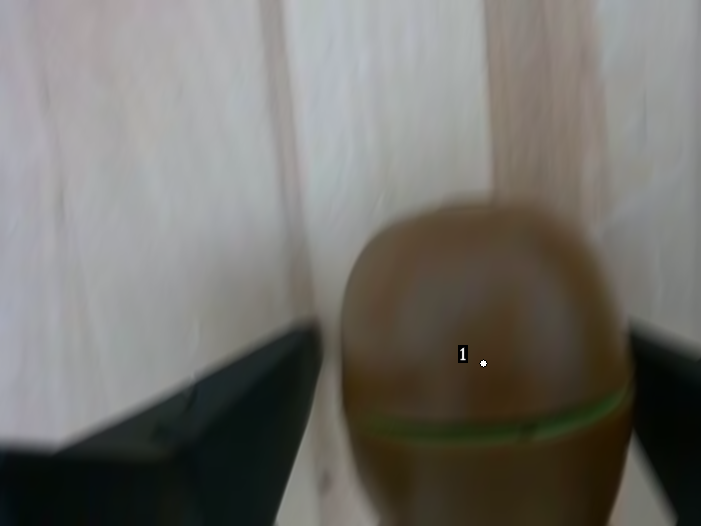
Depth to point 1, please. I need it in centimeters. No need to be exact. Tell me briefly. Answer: Somewhere near 7 centimetres.
